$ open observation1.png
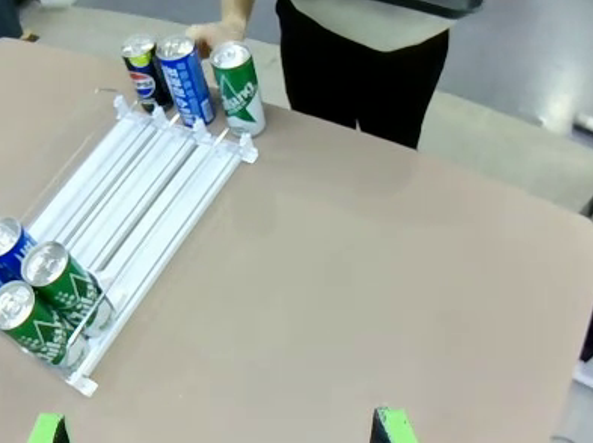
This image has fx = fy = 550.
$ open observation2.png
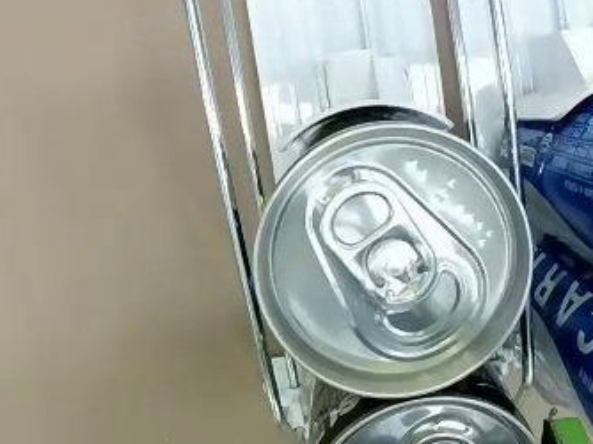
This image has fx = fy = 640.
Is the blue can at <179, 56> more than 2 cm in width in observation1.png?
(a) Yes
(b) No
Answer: a
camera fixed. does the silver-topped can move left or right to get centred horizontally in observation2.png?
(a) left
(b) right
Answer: a
